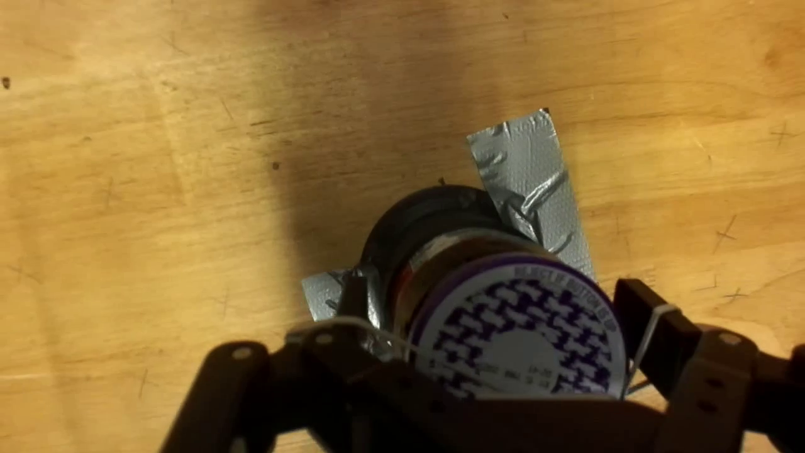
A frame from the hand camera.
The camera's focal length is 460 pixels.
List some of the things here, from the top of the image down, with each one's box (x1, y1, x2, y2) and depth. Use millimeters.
- silver duct tape strip: [467, 109, 595, 280], 257 mm
- silver duct tape strip: [301, 266, 390, 328], 263 mm

